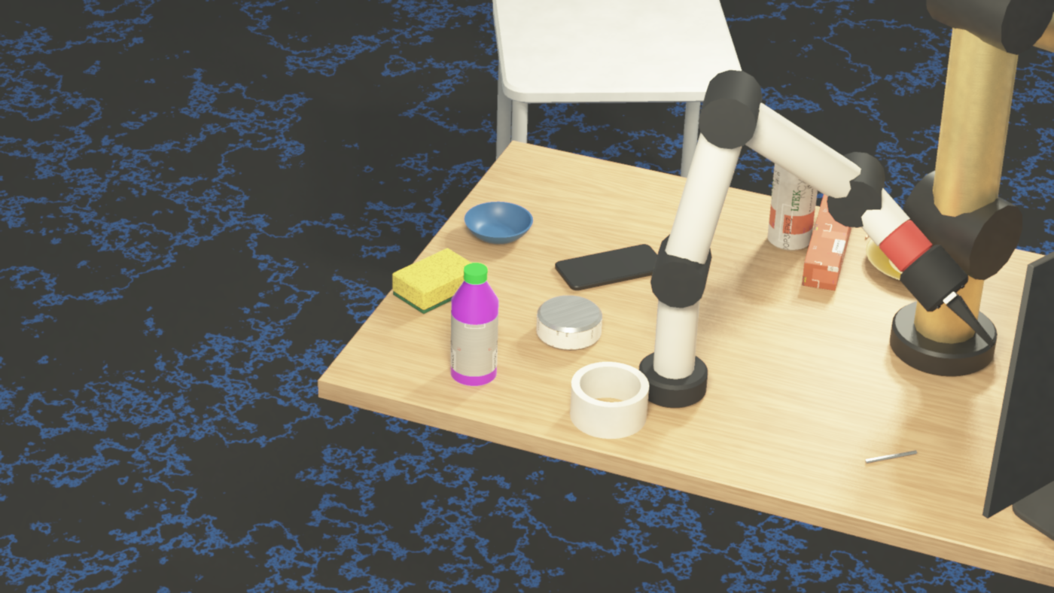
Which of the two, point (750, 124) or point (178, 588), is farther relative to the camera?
point (178, 588)

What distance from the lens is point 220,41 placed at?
5.12 meters

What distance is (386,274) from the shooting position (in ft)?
14.18

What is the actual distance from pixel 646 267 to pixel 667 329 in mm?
309

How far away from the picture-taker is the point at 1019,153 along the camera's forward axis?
15.720 ft

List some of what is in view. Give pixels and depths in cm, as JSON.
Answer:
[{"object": "bowl", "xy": [498, 222], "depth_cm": 313.7}]

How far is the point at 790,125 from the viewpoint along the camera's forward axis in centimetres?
263.0

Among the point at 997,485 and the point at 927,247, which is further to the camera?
the point at 927,247

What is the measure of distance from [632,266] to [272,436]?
1058 mm

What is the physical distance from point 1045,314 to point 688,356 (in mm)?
569

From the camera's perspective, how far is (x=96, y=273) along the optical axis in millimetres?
4294

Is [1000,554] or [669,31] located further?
[669,31]

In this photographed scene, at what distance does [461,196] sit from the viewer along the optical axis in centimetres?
457.3

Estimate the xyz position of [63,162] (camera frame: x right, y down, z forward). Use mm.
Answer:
(-963, -279, 4643)

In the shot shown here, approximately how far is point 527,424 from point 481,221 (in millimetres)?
464

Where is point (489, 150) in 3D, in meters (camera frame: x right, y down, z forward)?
(-0.079, -0.311, 4.736)

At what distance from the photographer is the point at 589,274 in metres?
3.03

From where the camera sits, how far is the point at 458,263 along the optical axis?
2990 millimetres
